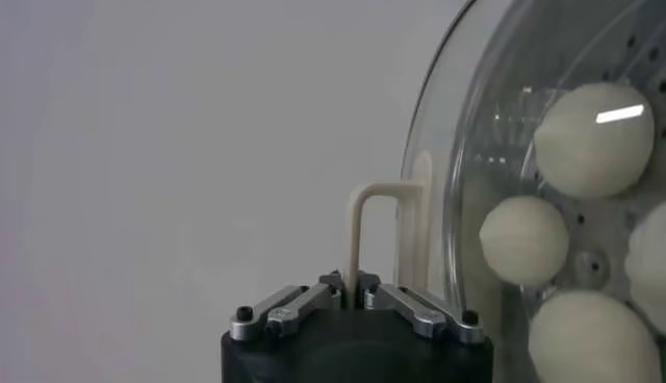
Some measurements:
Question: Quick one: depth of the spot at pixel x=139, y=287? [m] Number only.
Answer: 0.556

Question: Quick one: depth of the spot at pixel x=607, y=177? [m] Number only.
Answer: 0.216

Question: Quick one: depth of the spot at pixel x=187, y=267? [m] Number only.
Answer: 0.554

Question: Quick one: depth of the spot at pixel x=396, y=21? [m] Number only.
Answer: 0.541

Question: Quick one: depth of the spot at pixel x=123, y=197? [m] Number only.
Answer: 0.559

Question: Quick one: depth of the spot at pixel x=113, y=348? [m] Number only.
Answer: 0.554

